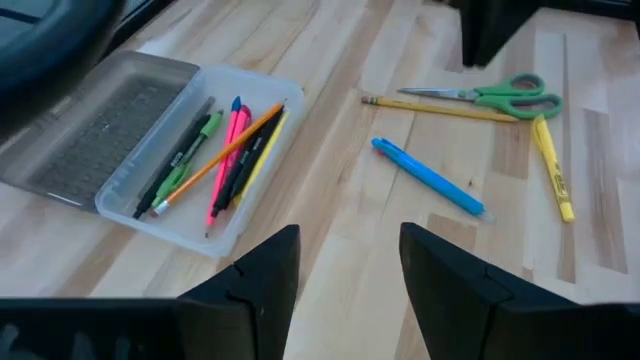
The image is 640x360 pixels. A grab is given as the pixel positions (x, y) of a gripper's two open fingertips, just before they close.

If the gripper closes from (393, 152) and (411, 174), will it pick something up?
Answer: No

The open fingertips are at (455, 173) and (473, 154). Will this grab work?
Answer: No

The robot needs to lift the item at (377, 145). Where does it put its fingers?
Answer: [[412, 186], [432, 166]]

